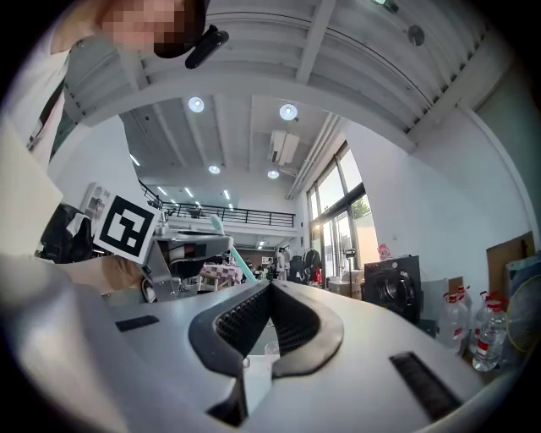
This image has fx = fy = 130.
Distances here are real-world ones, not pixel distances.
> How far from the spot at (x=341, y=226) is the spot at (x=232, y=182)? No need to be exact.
6.2m
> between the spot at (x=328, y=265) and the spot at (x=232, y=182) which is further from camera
The spot at (x=232, y=182)
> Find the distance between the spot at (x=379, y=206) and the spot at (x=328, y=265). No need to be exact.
2.7m
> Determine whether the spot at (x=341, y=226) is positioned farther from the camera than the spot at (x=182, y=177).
Nope
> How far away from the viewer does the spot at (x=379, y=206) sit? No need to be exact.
1.9m
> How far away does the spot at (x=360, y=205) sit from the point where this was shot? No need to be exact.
2.9m
